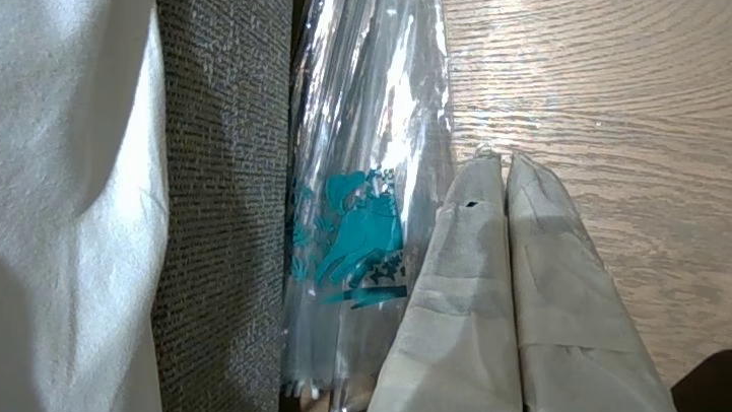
### How far is point x=616, y=67 from where the picture was taken? Report lengths in inches. Tell me briefly.
Estimated at 21.2 in.

### Which is further into the scene, point x=301, y=370 or point x=125, y=358? Answer in a sentence.
That's point x=301, y=370.

### Checking: how far is point x=316, y=410 from my camera right now? Report lengths in inches. Tell me briefly.
Roughly 22.2 in.

### how far away is point x=301, y=370 from point x=595, y=141
Report lengths in inches. Tell me briefly.
roughly 12.0 in

